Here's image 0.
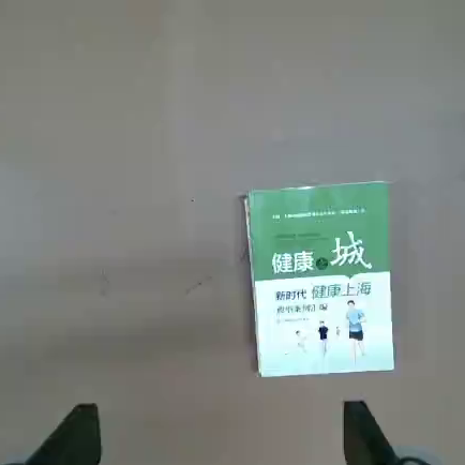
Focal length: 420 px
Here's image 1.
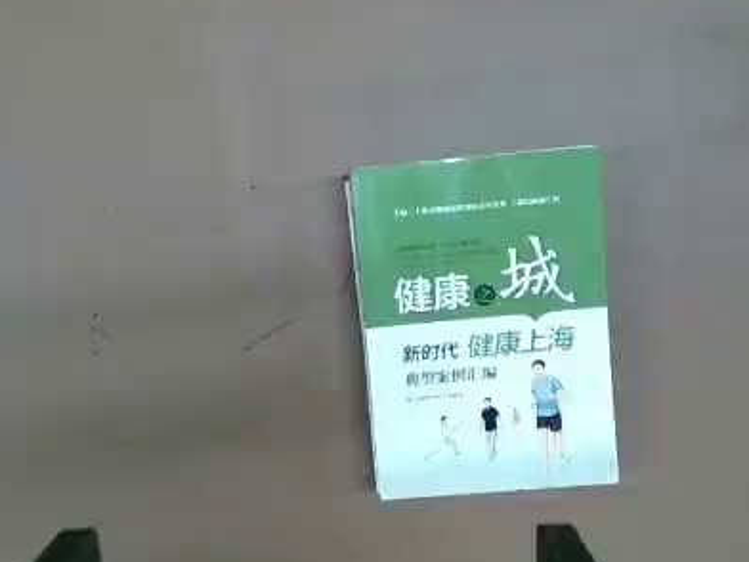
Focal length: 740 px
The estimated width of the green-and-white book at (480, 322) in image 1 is 0.175 meters.
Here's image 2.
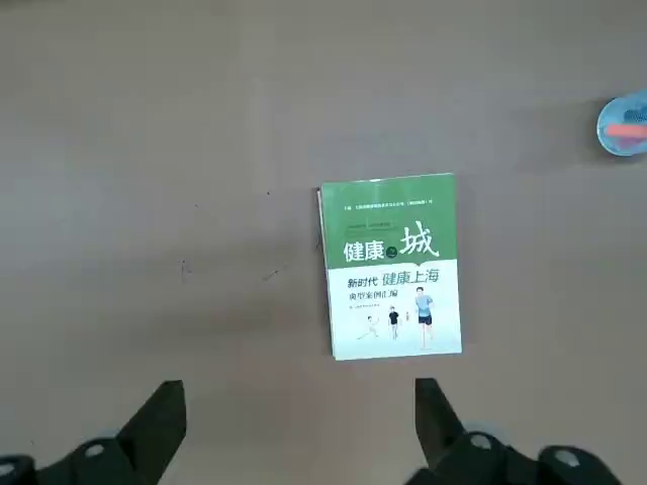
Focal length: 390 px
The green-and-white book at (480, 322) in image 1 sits 0.521 meters from the camera.
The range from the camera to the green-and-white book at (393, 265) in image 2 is 0.519 meters.
